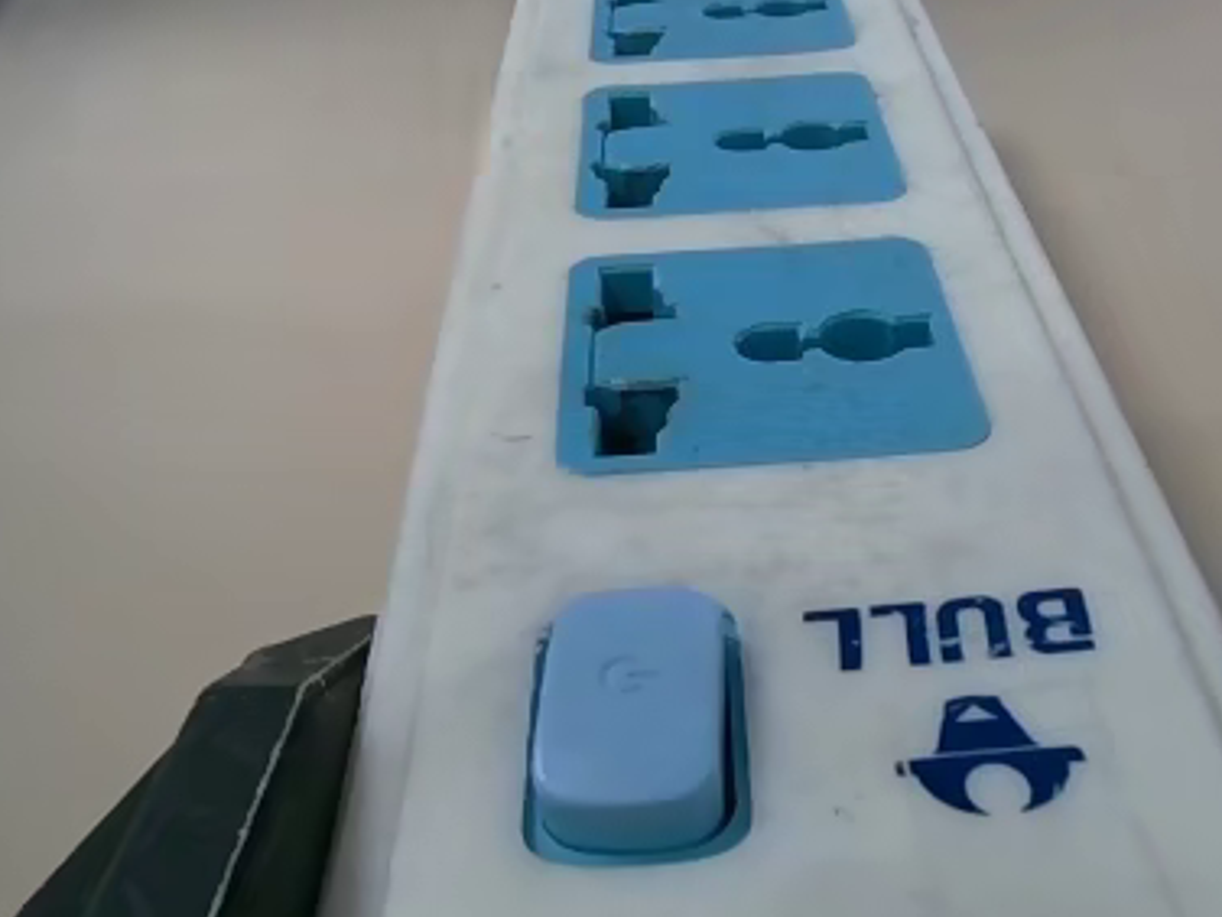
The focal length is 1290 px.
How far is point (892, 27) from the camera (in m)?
0.156
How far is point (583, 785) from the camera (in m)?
0.067
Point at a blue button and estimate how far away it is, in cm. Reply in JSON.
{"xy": [628, 720], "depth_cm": 7.0}
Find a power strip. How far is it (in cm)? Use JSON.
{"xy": [833, 840], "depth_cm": 6.8}
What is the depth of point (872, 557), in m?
0.081
